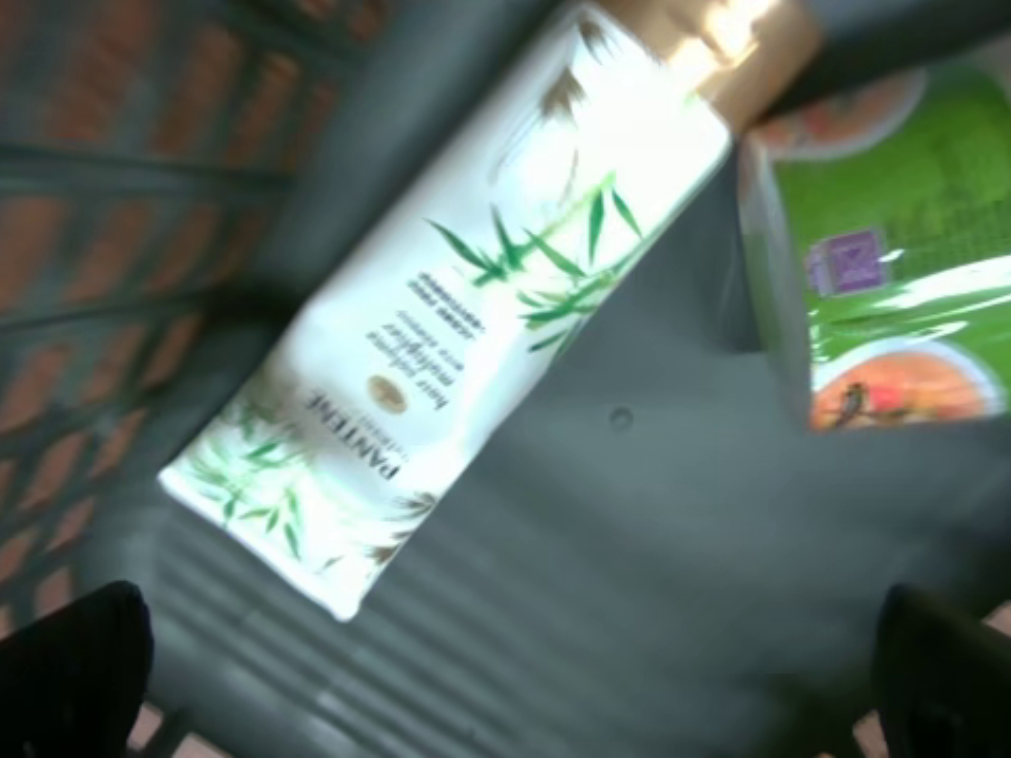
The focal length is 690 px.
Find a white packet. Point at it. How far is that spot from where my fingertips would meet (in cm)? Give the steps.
Where the fingertips would meet: at (494, 623), depth ≈ 9.5 cm
White packet: at (425, 338), depth ≈ 16.9 cm
Ahead = object depth - fingertip depth = 16.9 - 9.5 = 7.4 cm
Right of the fingertips ≈ -1.8 cm
Down from the fingertips ≈ -4.4 cm
Straight-line distance = sqrt(ahead^2 + right^2 + down^2) = sqrt(7.4^2 + (-1.8)^2 + (-4.4)^2) = 8.8 cm
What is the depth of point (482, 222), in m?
0.154
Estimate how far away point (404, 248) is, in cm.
16.3
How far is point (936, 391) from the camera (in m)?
0.134
